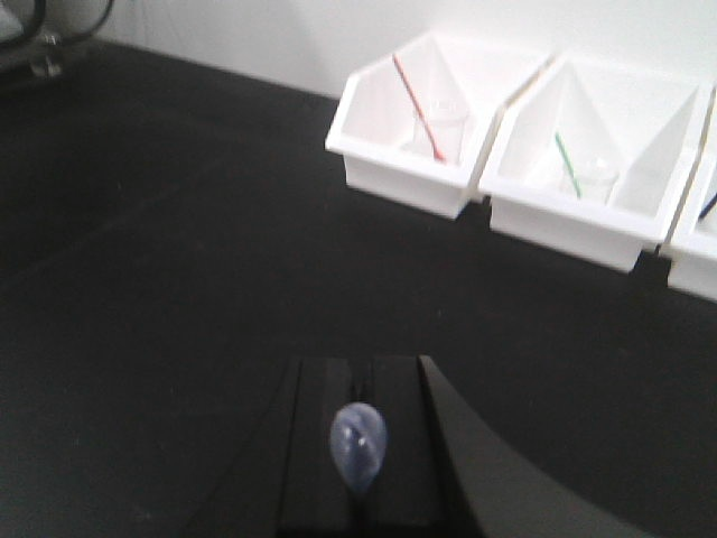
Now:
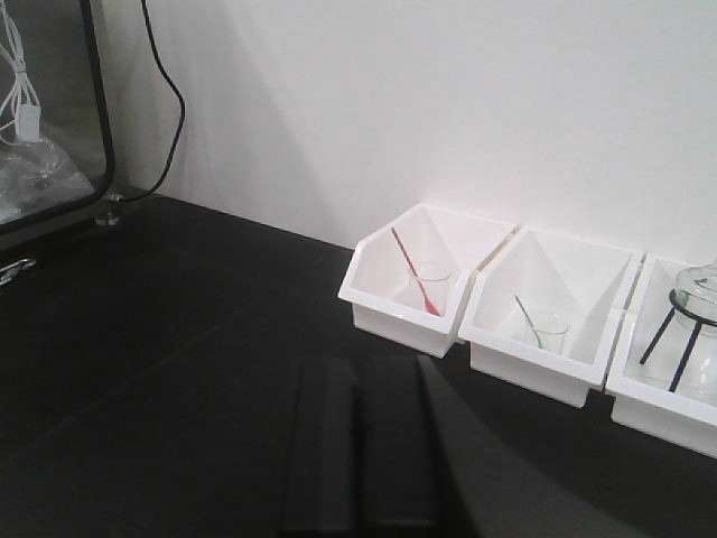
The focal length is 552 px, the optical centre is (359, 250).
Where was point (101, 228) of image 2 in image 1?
[39, 78]
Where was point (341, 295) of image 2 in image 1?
[329, 144]
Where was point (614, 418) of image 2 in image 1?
[671, 284]
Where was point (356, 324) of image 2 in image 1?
[349, 182]
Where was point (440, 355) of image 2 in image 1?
[453, 216]
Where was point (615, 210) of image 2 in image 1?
[683, 25]
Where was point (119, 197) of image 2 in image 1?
[56, 40]
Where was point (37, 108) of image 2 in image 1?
out of view
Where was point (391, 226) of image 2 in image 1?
[392, 56]
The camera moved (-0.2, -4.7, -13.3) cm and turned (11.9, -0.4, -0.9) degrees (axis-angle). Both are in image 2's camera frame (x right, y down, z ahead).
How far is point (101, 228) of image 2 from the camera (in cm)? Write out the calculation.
Same point in image 1: (39, 78)
Lens distortion: small
Corrected for the turn = (39, 78) rotated by (-11.9, 0.4, 0.9) degrees = (59, 194)
Parallax in x = 59 − 101 = -42 px
Pixels from centre = 59 − 359 = -300 px
Depth = (focal length × move right − pixels from centre × move ahead) ÷ parallax = (552 × (-0.2) − (-300) × (-13.3)) ÷ (-42) = (-110.4 − 3990) ÷ (-42) = -4100.4 ÷ (-42) = 97.6 cm
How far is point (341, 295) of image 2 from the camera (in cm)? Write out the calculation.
Same point in image 1: (329, 144)
Lens distortion: small
Corrected for the turn = (329, 144) rotated by (-11.9, 0.4, 0.9) degrees = (334, 260)
Parallax in y = 260 − 295 = -35 px
Pixels from centre = 260 − 250 = 10 px
Depth = (focal length × move down − pixels from centre × move ahead) ÷ parallax = (552 × (-4.7) − 10 × (-13.3)) ÷ (-35) = (-2594.4 − (-133)) ÷ (-35) = -2461.4 ÷ (-35) = 70.3 cm
